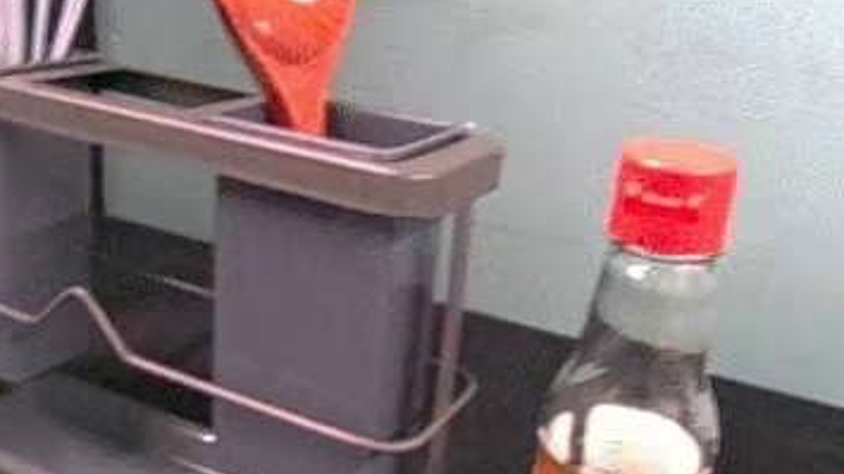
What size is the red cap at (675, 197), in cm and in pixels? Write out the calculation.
True size ≈ 2.7 cm
Edge pixels: (616, 188), (729, 206)
Apparent size = √((729 − 616)² + (206 − 188)²) = 114 px
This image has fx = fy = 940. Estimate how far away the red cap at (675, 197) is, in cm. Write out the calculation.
Depth = focal length × true size ÷ apparent size = 940 × 2.7 ÷ 114 = 22.3 cm
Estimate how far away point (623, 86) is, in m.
0.779
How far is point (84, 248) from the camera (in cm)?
37.1
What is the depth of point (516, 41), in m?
0.808
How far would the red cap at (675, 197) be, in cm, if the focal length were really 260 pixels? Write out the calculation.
Depth = focal length × true size ÷ apparent size = 260 × 2.7 ÷ 114 = 6.2 cm
